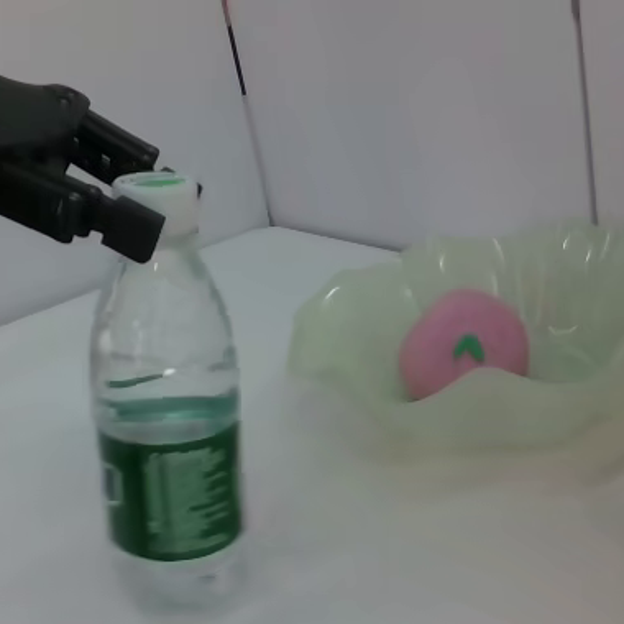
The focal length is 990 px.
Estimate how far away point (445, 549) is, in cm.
42.1
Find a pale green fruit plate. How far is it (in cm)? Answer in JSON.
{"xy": [600, 294], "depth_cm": 55.2}
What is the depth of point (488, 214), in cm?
68.2
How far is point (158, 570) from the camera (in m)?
0.422
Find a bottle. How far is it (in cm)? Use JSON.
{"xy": [165, 370], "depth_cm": 37.9}
